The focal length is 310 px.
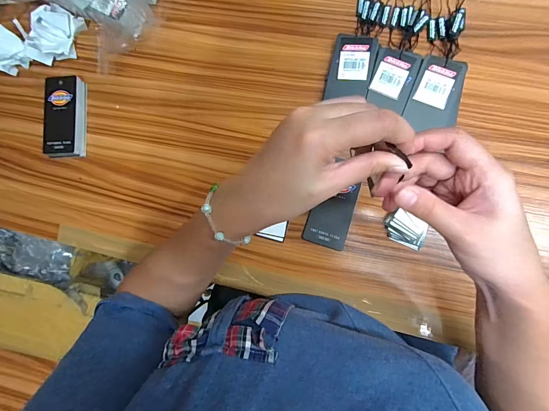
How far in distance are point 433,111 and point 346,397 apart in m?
0.312

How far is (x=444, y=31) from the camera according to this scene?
1.208 feet

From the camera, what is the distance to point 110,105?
0.437 m

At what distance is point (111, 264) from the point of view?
1.707 ft

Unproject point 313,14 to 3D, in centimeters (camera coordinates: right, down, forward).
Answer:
(5.1, -25.4, 40.3)

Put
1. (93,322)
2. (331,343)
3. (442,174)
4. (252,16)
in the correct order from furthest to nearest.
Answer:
(252,16), (93,322), (331,343), (442,174)

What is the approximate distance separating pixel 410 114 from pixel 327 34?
152 millimetres

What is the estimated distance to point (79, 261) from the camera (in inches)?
19.21

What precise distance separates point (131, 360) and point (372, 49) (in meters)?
0.399

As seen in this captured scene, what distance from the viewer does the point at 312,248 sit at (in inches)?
15.29

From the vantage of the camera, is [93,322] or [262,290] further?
[262,290]

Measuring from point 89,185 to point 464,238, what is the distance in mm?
450

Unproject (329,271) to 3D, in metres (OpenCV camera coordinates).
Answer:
(0.068, 0.080, 0.384)

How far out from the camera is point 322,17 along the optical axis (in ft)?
1.315

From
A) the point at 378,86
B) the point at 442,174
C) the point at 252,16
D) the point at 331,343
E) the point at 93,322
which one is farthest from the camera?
the point at 252,16

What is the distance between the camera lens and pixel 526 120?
358 millimetres

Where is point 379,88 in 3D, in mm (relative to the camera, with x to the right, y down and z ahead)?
(125, -141, 365)

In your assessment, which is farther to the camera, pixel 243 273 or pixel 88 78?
pixel 88 78

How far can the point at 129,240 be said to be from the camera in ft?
1.396

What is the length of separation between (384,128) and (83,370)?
0.269 metres

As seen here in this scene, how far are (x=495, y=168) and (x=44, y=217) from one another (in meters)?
0.535

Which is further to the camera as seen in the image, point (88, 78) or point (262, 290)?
point (88, 78)

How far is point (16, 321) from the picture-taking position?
0.444 meters
